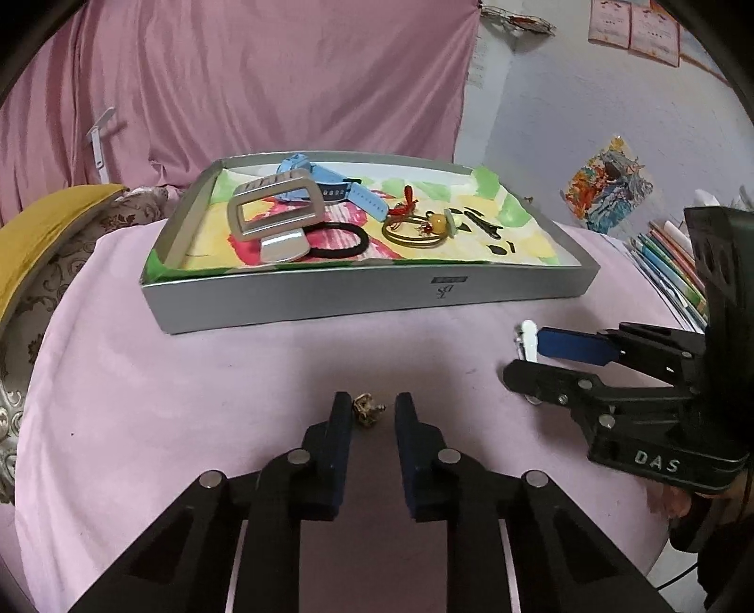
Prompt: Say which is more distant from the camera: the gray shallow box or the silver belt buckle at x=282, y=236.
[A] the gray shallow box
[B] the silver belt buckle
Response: B

